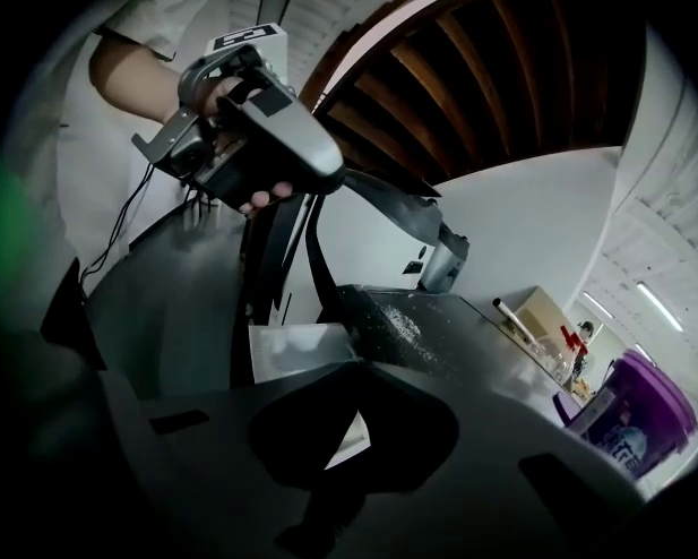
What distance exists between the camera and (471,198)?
4.047 ft

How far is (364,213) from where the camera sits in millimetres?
448

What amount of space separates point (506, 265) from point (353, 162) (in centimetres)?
156.8

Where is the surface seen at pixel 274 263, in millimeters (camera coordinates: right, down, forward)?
(-330, -72, 725)

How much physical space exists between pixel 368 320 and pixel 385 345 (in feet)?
0.13

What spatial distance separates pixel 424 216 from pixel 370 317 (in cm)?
41.5

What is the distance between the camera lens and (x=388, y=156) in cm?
125.4

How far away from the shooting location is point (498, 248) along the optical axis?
109.1 cm

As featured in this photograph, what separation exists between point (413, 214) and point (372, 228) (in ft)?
0.43

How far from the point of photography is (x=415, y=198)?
1.582 ft

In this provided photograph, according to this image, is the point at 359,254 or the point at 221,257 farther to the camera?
the point at 221,257

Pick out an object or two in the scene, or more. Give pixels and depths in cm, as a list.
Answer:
- pulled-out white detergent drawer (289, 347): 18.0 cm

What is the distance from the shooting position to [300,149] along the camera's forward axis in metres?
0.09

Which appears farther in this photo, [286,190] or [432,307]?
[432,307]

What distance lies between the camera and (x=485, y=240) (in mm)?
1168

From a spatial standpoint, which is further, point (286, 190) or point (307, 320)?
point (307, 320)

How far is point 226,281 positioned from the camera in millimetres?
1227

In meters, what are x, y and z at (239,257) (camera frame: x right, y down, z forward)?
(-1.130, -0.225, 1.600)
